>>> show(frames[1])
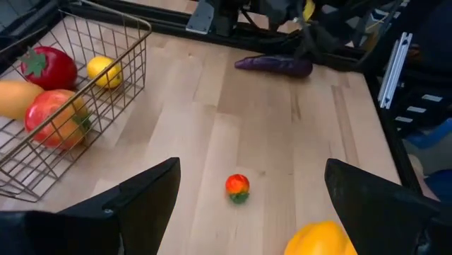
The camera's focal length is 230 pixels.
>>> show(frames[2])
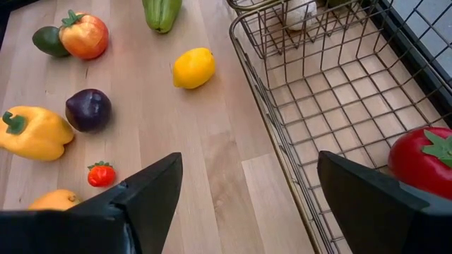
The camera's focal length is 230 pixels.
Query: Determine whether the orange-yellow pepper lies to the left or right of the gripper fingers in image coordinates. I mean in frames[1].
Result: right
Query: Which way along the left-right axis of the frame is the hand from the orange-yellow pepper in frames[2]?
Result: right
